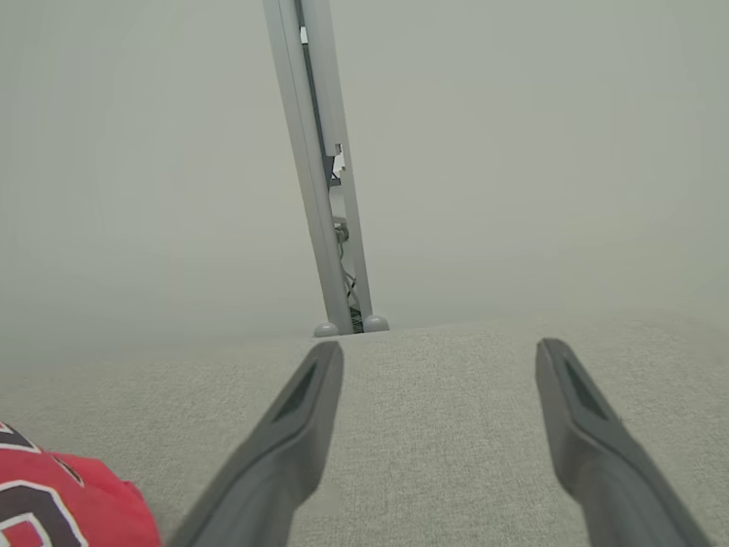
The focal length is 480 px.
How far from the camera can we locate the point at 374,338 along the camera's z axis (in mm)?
447

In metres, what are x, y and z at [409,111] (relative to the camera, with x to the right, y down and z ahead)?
(0.059, -0.211, 0.645)

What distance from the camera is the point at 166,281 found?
0.74 m

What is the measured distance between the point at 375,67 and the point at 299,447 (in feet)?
2.04

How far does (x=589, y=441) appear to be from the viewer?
7.4 centimetres

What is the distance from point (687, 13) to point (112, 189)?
77.9cm

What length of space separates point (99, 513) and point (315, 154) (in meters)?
0.54

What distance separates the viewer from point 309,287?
742 mm

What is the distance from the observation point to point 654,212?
670 millimetres

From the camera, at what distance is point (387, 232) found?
2.324 ft

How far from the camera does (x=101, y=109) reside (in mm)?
659

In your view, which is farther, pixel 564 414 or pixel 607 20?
pixel 607 20

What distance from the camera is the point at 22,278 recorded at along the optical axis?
0.74 m

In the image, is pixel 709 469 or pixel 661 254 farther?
pixel 661 254

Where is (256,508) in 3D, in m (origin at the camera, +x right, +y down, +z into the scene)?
(-0.015, 0.032, 0.066)

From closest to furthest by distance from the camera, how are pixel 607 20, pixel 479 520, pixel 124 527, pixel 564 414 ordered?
pixel 564 414, pixel 124 527, pixel 479 520, pixel 607 20

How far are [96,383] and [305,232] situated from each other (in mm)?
349

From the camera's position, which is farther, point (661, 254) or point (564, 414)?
point (661, 254)

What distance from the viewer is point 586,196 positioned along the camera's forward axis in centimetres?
66.8

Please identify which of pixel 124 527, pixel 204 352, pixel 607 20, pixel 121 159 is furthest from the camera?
pixel 121 159

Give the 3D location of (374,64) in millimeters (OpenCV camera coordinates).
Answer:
(14, -261, 628)

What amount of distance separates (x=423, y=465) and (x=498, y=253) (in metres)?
0.49
